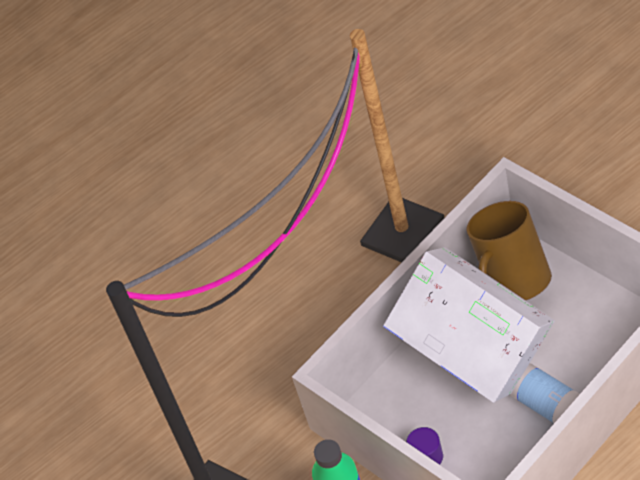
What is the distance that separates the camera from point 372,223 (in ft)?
7.798

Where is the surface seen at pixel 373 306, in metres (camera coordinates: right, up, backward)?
(0.064, -0.080, -2.168)

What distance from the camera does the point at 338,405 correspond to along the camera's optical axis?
2090 millimetres

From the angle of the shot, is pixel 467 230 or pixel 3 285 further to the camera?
pixel 3 285

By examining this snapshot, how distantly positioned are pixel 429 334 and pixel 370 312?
0.273 ft

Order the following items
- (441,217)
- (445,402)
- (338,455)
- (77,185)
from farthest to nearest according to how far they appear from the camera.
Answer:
(77,185)
(441,217)
(445,402)
(338,455)

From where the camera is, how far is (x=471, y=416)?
2186 millimetres

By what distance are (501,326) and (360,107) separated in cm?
53.7

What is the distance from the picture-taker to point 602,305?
2249mm

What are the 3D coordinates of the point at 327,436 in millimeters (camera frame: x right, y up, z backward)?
(9, -238, -2191)

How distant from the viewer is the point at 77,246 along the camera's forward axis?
2.459m

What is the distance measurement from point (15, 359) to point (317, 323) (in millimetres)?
401

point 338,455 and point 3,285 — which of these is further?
point 3,285

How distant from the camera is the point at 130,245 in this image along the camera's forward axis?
2444mm

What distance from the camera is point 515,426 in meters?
2.167

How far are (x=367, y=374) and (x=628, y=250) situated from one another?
0.354 m

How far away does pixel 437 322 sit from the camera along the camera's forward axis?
6.965 ft

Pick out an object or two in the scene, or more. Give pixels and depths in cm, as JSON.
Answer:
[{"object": "mug", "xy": [510, 248], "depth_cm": 219.7}, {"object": "cylinder", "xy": [426, 443], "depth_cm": 213.0}]
